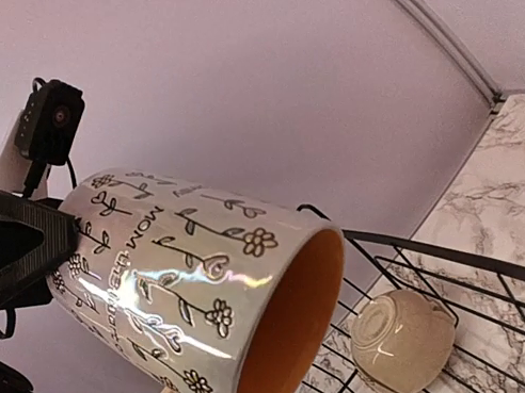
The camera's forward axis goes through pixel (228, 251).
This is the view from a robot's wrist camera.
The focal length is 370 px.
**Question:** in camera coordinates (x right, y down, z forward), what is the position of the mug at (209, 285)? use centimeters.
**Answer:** -0.5, 1.0, 10.7

